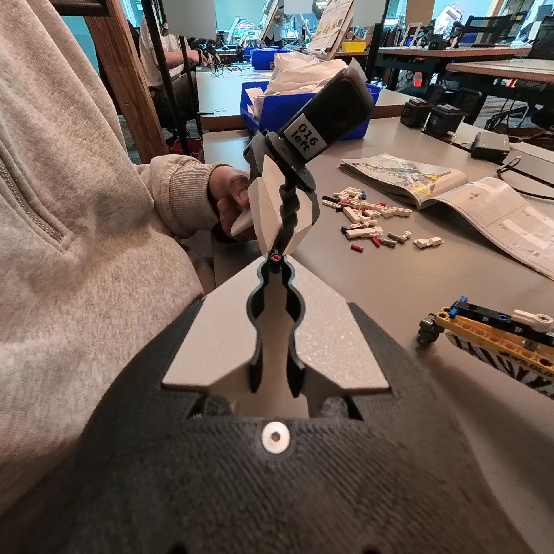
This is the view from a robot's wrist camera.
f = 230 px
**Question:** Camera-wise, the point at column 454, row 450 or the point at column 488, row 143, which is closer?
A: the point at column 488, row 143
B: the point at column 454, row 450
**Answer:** B

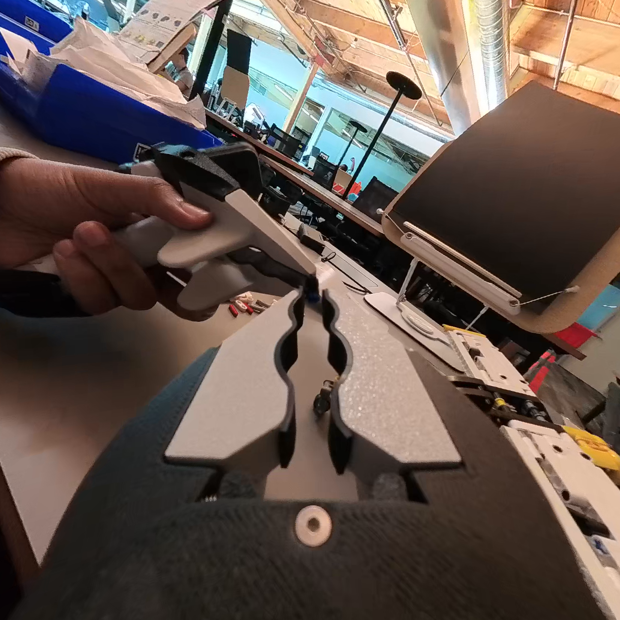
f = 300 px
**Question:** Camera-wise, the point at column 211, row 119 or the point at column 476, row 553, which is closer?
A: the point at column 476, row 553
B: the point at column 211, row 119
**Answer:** A

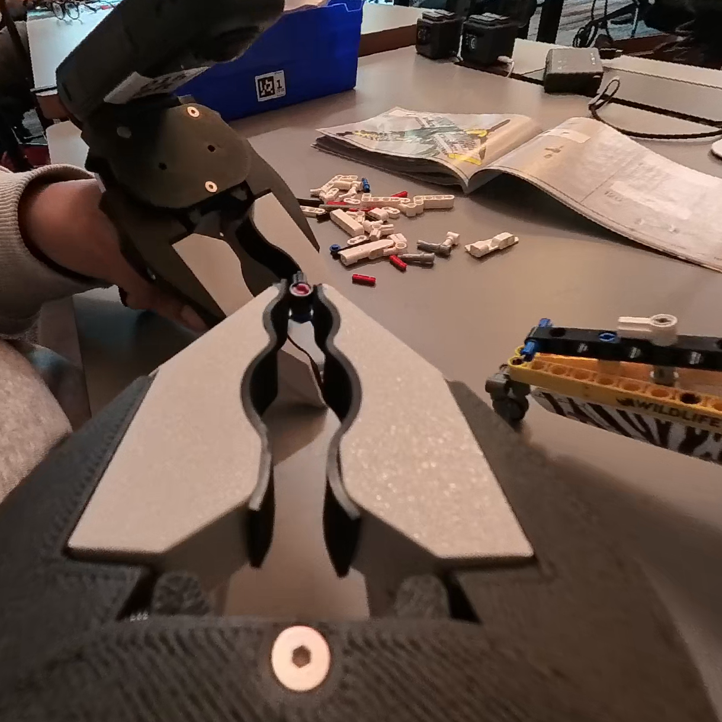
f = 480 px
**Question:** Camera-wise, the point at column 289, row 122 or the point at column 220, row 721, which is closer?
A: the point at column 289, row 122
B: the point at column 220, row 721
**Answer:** B

